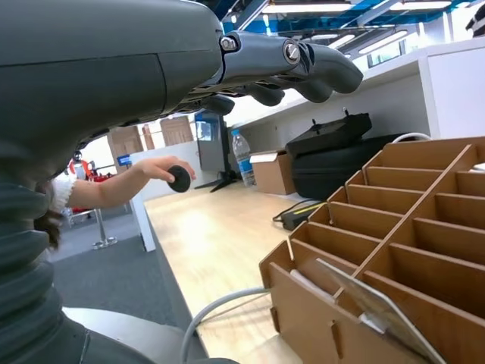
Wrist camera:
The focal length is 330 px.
In the real scene, the surface at (464, 302) and the surface at (450, 125) are separated by 0.408 metres, point to point.
In the real scene, the surface at (455, 69) and the surface at (426, 209) are separated by 0.375 metres, point to point.
In the real scene, the surface at (467, 72) and the surface at (281, 255) are separated by 0.437 metres, point to point.
The camera sees the surface at (450, 125) at a depth of 0.477 metres.
Relative to the camera, the surface at (426, 209) sits at a depth of 0.212 metres.
Of the pair the surface at (464, 302) and the surface at (455, 69), the one farther out is the surface at (455, 69).
